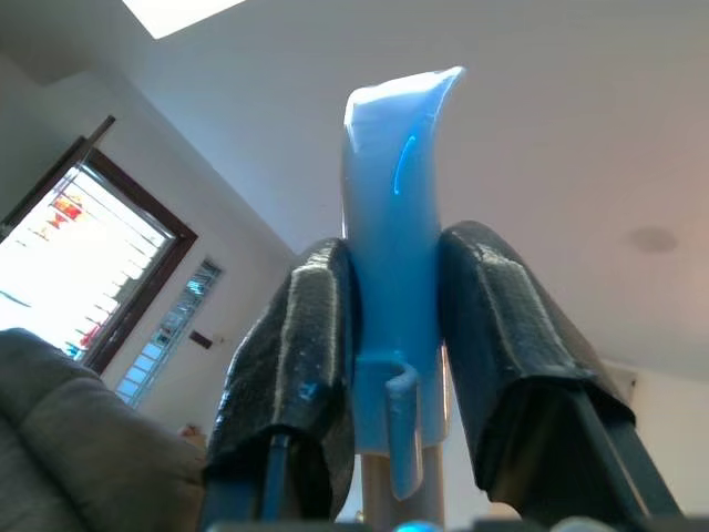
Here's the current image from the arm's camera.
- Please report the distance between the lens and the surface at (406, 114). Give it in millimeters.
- approximately 92 mm
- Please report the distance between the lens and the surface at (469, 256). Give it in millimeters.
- approximately 82 mm
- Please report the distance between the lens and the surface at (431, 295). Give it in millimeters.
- approximately 89 mm
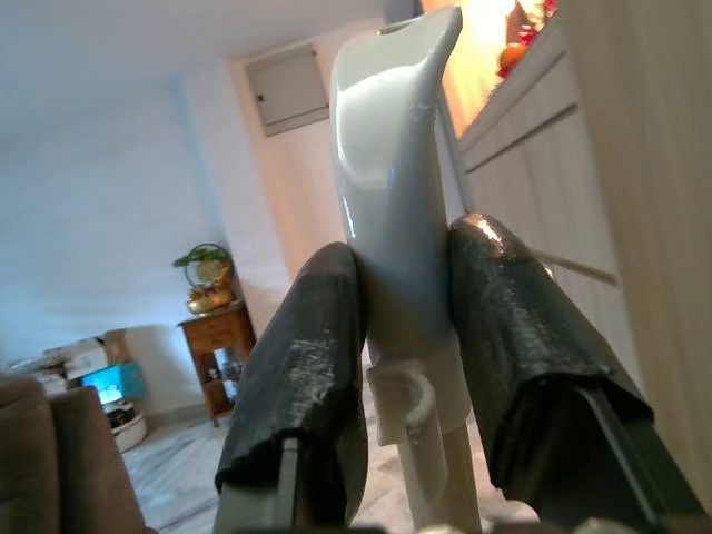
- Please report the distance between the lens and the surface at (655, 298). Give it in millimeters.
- approximately 798 mm
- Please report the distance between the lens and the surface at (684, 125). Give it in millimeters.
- approximately 775 mm
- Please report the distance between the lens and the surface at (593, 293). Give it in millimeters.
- approximately 948 mm
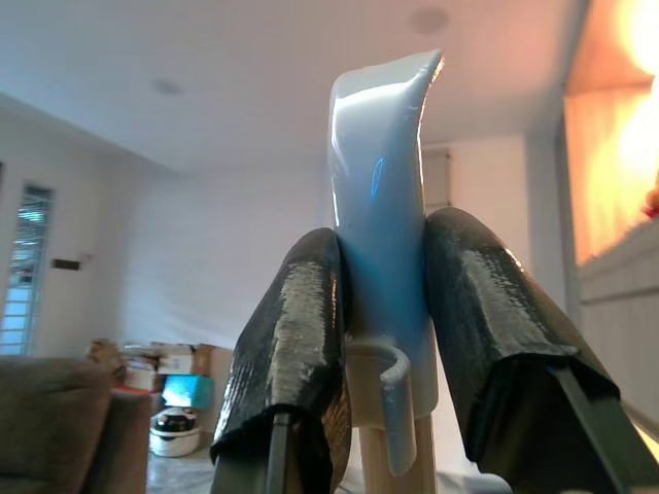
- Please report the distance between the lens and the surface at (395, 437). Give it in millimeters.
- approximately 83 mm
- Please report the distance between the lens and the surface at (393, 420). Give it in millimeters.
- approximately 81 mm
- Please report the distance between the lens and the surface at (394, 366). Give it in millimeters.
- approximately 83 mm
